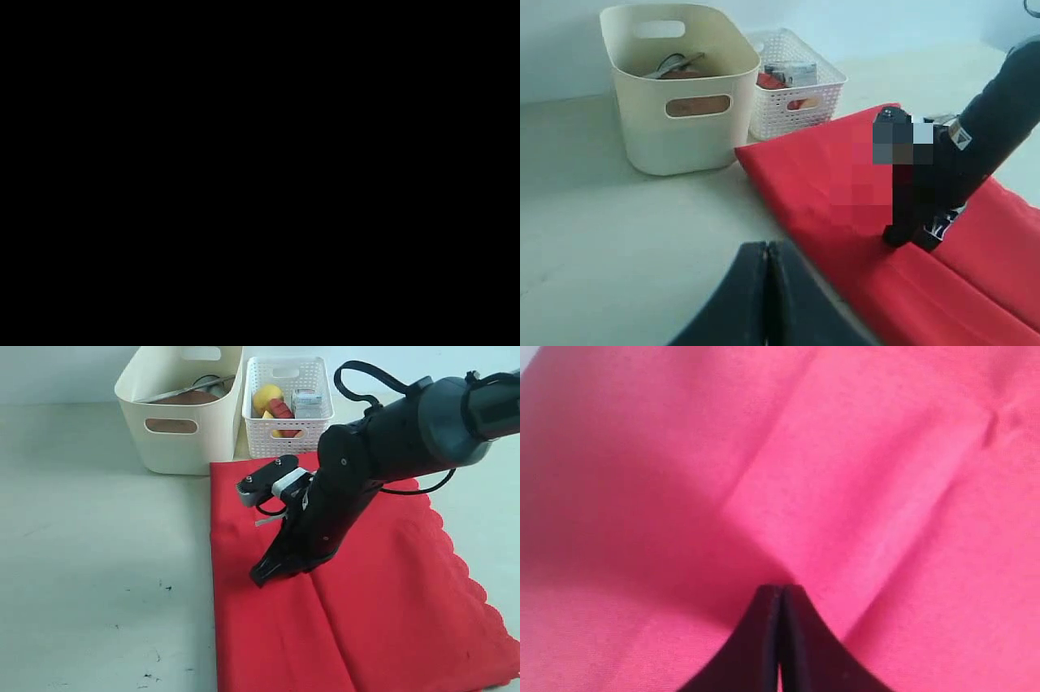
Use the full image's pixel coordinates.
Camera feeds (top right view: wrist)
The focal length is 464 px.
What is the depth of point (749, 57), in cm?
60.6
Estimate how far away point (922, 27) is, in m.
0.996
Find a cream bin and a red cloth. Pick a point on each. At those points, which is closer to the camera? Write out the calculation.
Cream bin: at (675, 127), depth ≈ 54.4 cm
Red cloth: at (825, 184), depth ≈ 60.0 cm
Compare the depths: 54.4 < 60.0
Answer: cream bin
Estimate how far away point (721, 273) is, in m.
0.475
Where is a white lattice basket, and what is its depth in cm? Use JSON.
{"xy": [797, 107], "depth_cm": 66.9}
